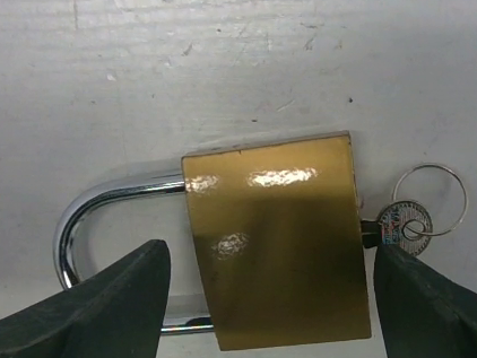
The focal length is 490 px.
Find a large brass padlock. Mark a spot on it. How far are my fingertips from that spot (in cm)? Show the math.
Where the fingertips would meet: at (270, 252), depth ≈ 14.9 cm
Large brass padlock: at (271, 192), depth ≈ 14.3 cm
Ahead = object depth − fingertip depth = 14.3 − 14.9 = -0.6 cm
Right of the fingertips ≈ 0.1 cm
Down from the fingertips ≈ -1.8 cm
Total distance = √(ahead² + right² + down²) = √((-0.6)² + 0.1² + (-1.8)²) = 1.9 cm
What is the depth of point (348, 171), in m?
0.14
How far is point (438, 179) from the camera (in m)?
0.15
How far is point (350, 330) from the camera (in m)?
0.15
